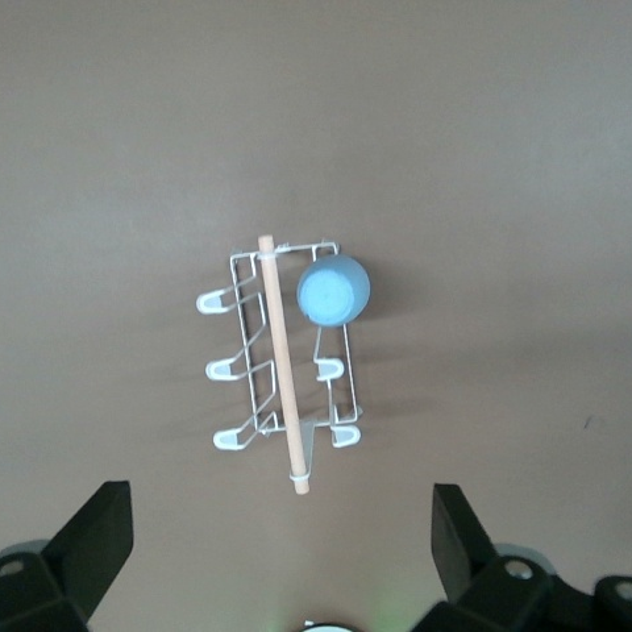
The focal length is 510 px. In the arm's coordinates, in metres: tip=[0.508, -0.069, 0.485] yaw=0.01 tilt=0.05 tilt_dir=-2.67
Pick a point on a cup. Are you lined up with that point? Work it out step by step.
Cup: at (333, 291)
Spot straight below the gripper: (321, 328)
Error right in the picture ≈ 0.017 m
Error up in the picture ≈ 0.055 m
Picture right, in the arm's axes = (cos(yaw), sin(yaw)) = (cos(0.01), sin(0.01)) = (1.000, 0.010)
Picture up, in the arm's axes = (-sin(yaw), cos(yaw)) = (-0.010, 1.000)
Move = error right × picture right + error up × picture up = 0.017 × (1.000, 0.010) + 0.055 × (-0.010, 1.000) = (0.016, 0.055) m
Goal = tip + move = (0.508, -0.069) + (0.016, 0.055) = (0.524, -0.014) m
Length of the move = √(0.016² + 0.055²) = 0.057 m
Lined up (within 0.02 m)? 0.057 ≥ 0.02, so no
